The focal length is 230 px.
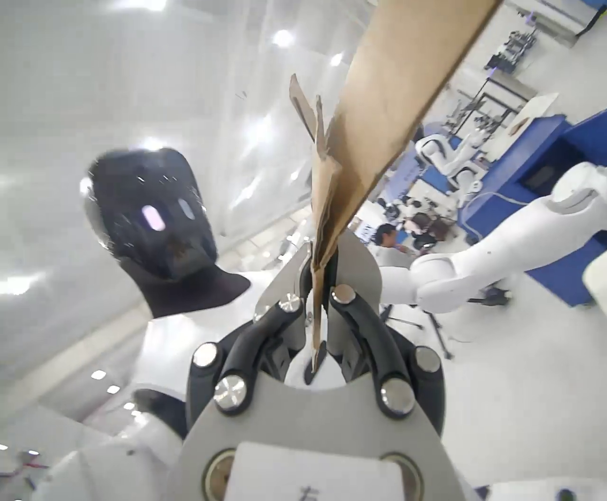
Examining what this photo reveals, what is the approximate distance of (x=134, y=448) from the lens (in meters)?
0.214

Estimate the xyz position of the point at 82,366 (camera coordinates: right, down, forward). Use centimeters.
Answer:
(-389.3, 208.5, 352.1)

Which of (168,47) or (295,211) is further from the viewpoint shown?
(295,211)

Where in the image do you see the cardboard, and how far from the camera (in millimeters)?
[380, 95], 67 millimeters

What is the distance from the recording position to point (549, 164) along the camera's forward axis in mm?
958

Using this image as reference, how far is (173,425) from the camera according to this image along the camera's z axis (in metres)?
0.234

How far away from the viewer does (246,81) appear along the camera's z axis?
3621 millimetres

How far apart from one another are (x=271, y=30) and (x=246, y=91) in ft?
3.251

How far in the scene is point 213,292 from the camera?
0.348 meters

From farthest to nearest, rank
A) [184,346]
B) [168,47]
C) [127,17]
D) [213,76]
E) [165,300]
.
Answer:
[213,76] → [168,47] → [127,17] → [165,300] → [184,346]

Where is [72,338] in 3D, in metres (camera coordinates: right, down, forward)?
(-4.190, 1.655, 3.646)

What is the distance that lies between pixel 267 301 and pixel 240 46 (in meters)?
4.491

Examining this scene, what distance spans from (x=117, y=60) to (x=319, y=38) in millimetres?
3415

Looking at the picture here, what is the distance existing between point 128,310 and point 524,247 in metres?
5.628

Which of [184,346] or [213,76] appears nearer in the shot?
[184,346]

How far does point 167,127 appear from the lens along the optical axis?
317.8 centimetres

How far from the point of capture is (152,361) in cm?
28.0

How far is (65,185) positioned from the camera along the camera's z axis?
103.63 inches
